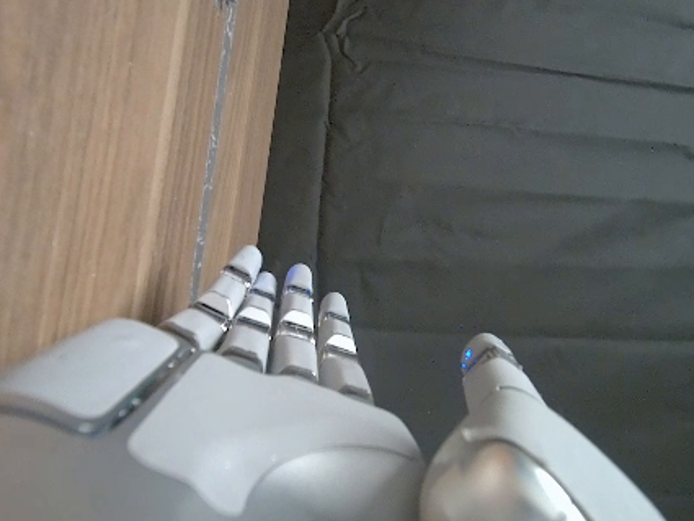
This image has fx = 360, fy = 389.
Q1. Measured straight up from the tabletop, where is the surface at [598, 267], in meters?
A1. 0.514 m

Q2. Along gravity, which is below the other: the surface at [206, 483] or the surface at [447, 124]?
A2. the surface at [206, 483]

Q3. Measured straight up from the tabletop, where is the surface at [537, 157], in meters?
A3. 0.395 m

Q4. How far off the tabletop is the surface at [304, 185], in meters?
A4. 0.057 m

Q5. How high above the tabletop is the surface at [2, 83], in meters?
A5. 0.000 m

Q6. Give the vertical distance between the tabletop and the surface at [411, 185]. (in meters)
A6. 0.210 m

